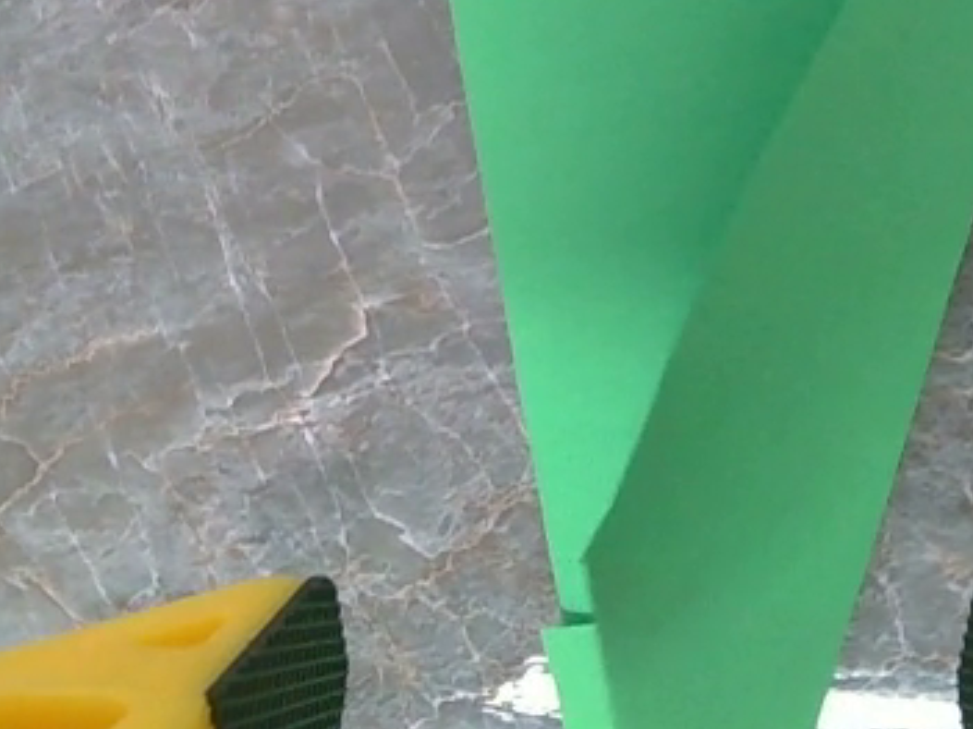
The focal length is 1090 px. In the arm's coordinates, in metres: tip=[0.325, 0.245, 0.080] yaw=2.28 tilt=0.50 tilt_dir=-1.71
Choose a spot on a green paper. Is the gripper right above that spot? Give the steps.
Green paper: pixel (744, 37)
Where the gripper would land: (805, 432)
Offset right in the picture ≈ -0.004 m
Offset up in the picture ≈ 0.054 m
Picture right, in the arm's axes = (cos(yaw), sin(yaw)) = (cos(2.28), sin(2.28)) = (-0.651, 0.759)
Picture up, in the arm's axes = (-sin(yaw), cos(yaw)) = (-0.759, -0.651)
Move = offset right * picture right + offset up * picture up = -0.004 * (-0.651, 0.759) + 0.054 * (-0.759, -0.651) = (-0.038, -0.038) m
Target = tip + move = (0.325, 0.245) + (-0.038, -0.038) = (0.287, 0.207) m
Length of the move = sqrt((-0.038)^2 + (-0.038)^2) = 0.054 m
Lined up (within 0.02 m)? 0.054 >= 0.02, so no
